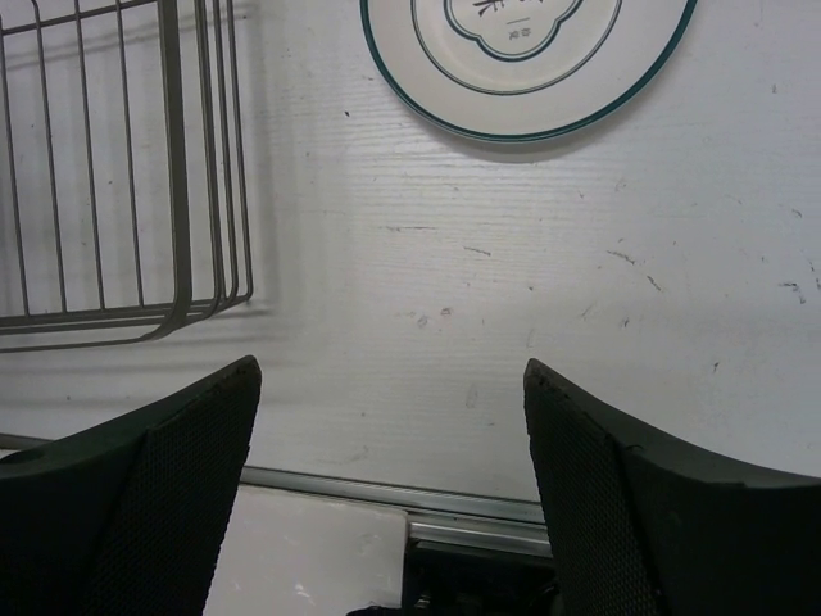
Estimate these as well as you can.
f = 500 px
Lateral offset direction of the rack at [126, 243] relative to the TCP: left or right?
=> My answer: left.
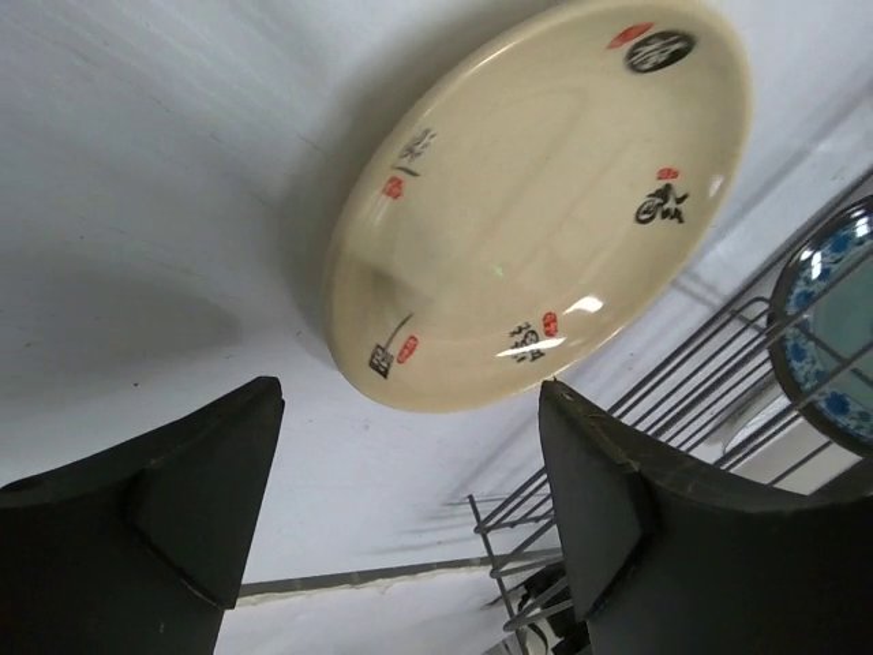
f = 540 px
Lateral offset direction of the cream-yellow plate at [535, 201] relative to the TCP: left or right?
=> My answer: right.
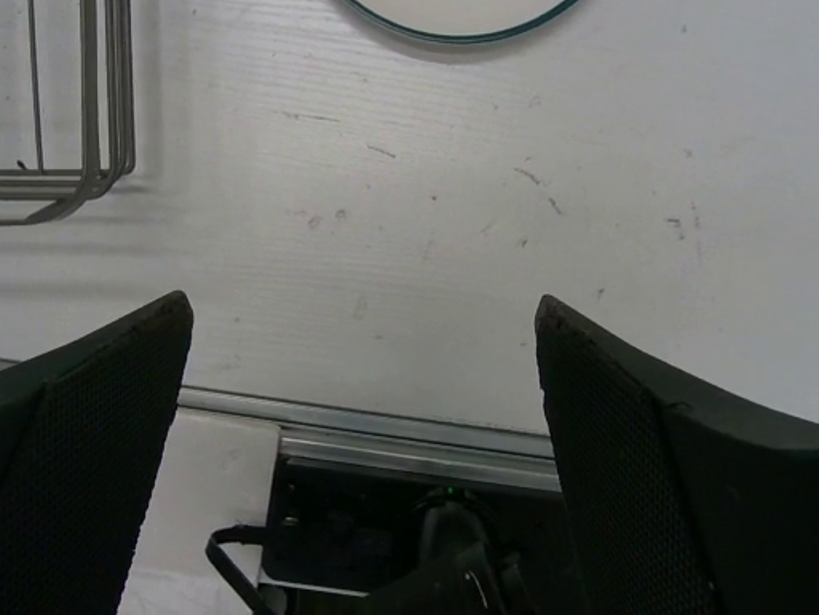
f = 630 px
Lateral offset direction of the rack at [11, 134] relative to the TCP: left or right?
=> My answer: left.
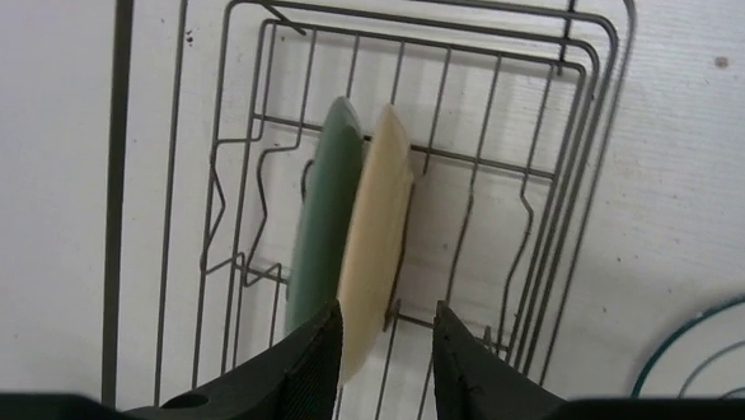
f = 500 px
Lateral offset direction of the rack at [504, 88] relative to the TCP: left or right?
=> My answer: right.
